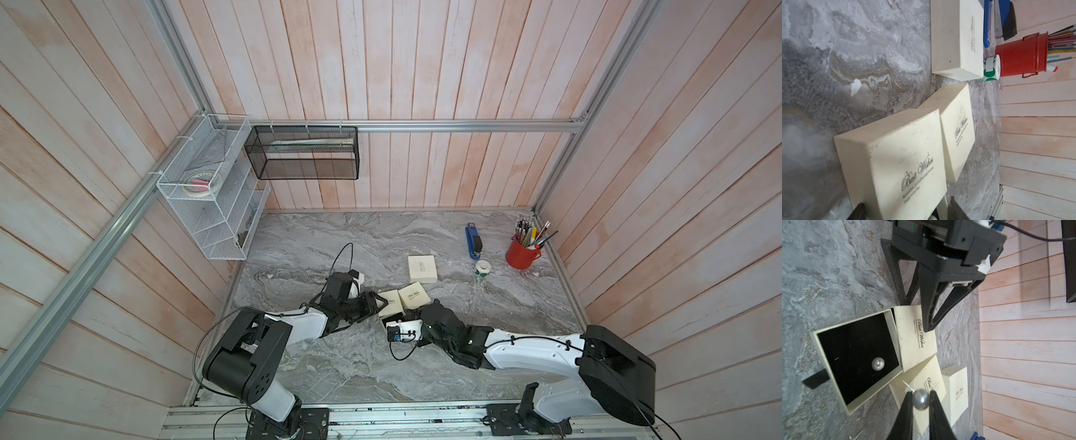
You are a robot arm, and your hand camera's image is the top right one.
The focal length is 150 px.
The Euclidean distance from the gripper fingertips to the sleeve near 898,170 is 2 centimetres.
